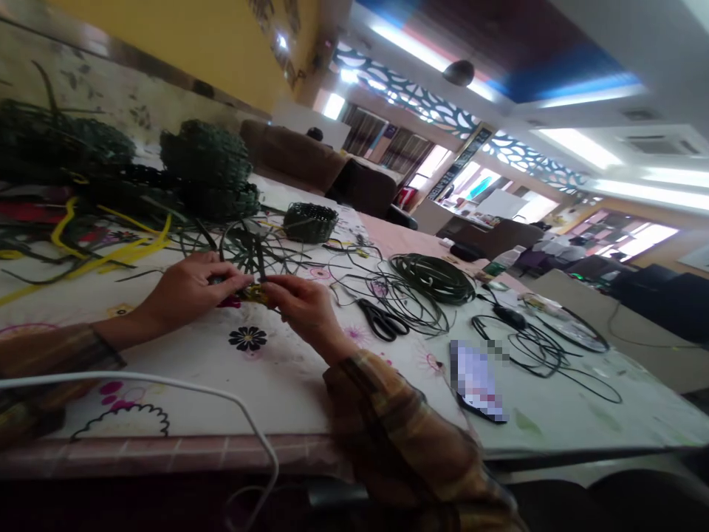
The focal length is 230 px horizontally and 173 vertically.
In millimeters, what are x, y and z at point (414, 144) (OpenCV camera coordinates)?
(1283, -3511, 5225)

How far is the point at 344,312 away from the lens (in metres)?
0.444

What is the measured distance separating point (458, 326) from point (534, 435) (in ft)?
0.842

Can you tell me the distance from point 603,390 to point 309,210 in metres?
0.975

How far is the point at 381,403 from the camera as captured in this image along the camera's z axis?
23.2 cm

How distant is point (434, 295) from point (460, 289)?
0.483 feet

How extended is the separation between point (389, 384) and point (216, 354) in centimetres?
21.2

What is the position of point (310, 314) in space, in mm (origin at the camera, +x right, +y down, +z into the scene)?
(-51, 74, 257)

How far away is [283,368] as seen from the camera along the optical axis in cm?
28.9

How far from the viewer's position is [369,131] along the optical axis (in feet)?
15.128

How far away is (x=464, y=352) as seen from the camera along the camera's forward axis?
1.612 feet

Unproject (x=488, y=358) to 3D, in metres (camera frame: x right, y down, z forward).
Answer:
(0.277, 0.257, 0.494)

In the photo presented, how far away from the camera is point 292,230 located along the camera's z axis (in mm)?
630

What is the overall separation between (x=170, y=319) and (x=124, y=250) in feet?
0.885

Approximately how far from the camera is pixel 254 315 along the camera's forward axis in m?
0.351

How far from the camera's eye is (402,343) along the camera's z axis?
16.86 inches

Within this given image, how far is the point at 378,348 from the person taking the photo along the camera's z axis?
0.395m

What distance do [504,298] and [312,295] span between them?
0.898m
